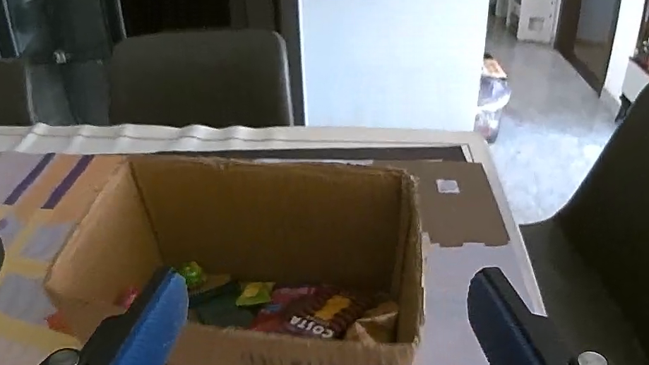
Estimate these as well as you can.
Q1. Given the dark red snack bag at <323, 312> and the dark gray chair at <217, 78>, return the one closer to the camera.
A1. The dark red snack bag.

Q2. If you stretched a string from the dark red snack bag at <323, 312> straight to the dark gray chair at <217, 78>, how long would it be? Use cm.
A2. It comes to 53.8 centimetres.

